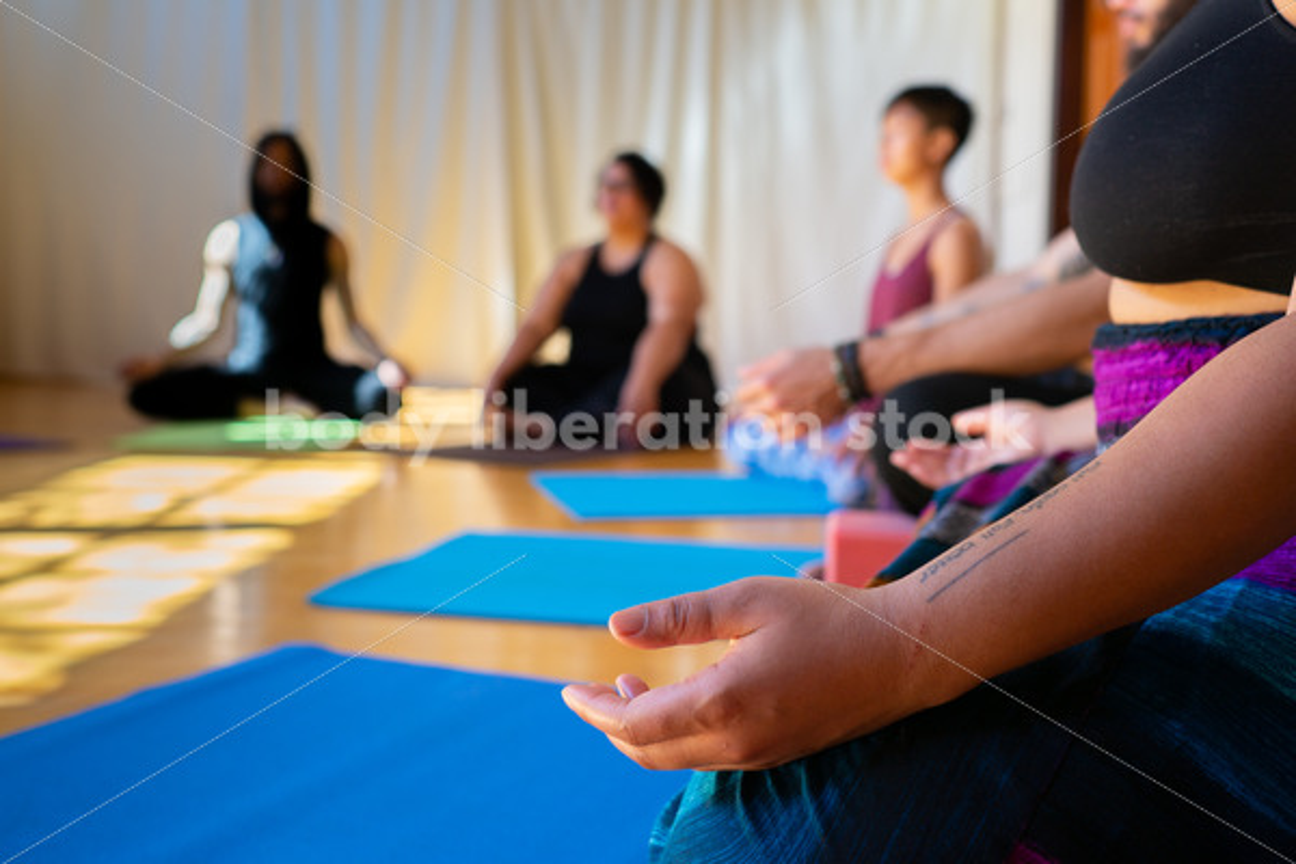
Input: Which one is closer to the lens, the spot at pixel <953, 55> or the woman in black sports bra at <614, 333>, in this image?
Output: Should be the woman in black sports bra at <614, 333>.
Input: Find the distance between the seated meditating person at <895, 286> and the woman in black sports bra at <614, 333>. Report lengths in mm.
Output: Close to 1074 millimetres.
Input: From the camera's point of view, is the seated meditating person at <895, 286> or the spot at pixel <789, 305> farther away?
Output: The spot at pixel <789, 305> is more distant.
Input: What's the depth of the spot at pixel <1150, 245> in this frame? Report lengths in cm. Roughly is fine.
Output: I'd estimate 155 centimetres.
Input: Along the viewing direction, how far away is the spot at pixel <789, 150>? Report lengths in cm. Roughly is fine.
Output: I'd estimate 633 centimetres.
